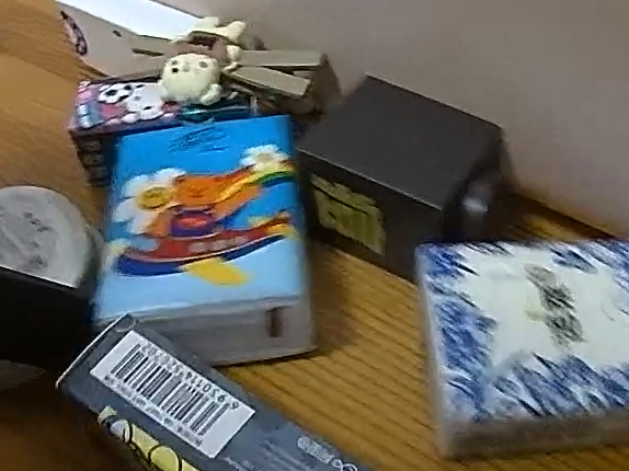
need width of the dark box at pixel x=401, y=171
I need it in millimetres. No need to be exact. Answer in a sentence.
Answer:
The real width of the dark box at pixel x=401, y=171 is roughly 49 millimetres.
How far from the camera would you say the blue-and-white patterned pack at pixel x=553, y=344 is (millimetres)? No need to be exact. Answer in a sentence.
Answer:
From where the picture was taken, the blue-and-white patterned pack at pixel x=553, y=344 is about 168 millimetres away.
Distance between the dark box at pixel x=401, y=171 and the barcode at pixel x=145, y=375 please
I need it in millimetres. No need to be exact. Answer in a sentence.
Answer:
The dark box at pixel x=401, y=171 and the barcode at pixel x=145, y=375 sit about 73 millimetres from each other.
At what distance from the camera does the dark box at pixel x=401, y=171 appear (millimetres)? No need to be exact. Answer in a sentence.
Answer:
Seen from the camera, the dark box at pixel x=401, y=171 lies at a depth of 185 millimetres.
